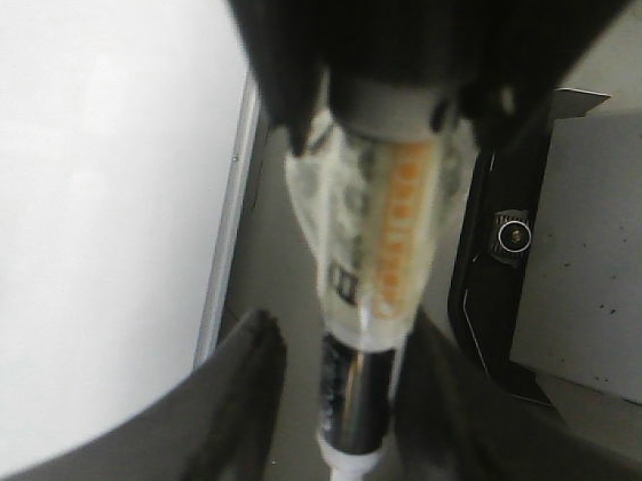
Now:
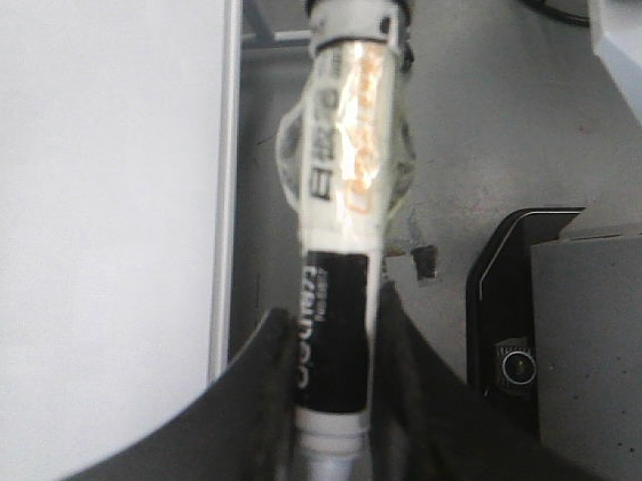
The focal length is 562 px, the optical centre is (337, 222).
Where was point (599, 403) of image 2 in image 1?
[589, 269]
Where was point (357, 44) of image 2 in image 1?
moved
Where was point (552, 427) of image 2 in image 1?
[535, 292]
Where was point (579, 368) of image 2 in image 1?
[577, 237]
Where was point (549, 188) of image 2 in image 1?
[584, 71]
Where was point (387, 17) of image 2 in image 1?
moved
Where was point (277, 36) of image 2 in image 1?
out of view
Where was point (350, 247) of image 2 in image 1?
moved
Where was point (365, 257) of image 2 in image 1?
moved
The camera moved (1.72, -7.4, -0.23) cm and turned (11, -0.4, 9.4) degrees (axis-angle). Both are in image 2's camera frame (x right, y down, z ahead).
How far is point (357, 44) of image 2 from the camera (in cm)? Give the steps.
In image 1: it moved, so can't triangulate
Depth: about 10.4 cm
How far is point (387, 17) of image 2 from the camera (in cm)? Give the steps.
In image 1: it moved, so can't triangulate
Depth: about 10.6 cm
